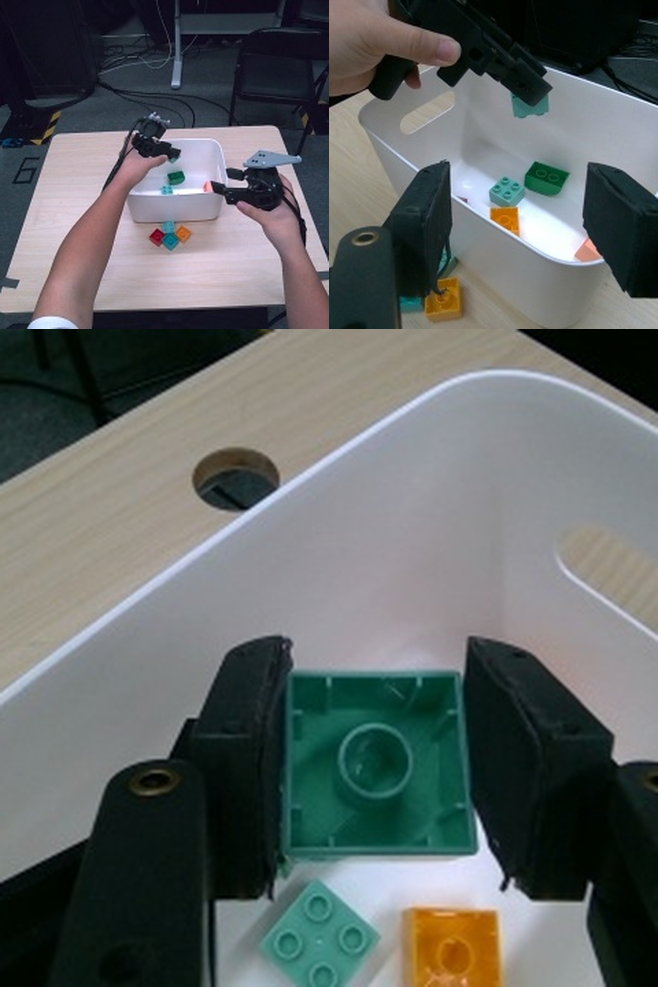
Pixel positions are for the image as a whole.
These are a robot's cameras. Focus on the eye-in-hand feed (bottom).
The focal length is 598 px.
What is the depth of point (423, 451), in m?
0.18
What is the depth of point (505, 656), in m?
0.09
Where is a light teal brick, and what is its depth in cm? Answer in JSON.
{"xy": [321, 938], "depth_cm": 21.0}
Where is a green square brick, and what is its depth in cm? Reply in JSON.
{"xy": [377, 768], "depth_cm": 9.6}
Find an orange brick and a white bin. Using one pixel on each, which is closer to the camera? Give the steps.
Orange brick: pixel (451, 947), depth ≈ 21.1 cm
White bin: pixel (511, 393), depth ≈ 17.6 cm
Compare the depths: 17.6 < 21.1
Closer to the camera: white bin
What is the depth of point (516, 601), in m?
0.24
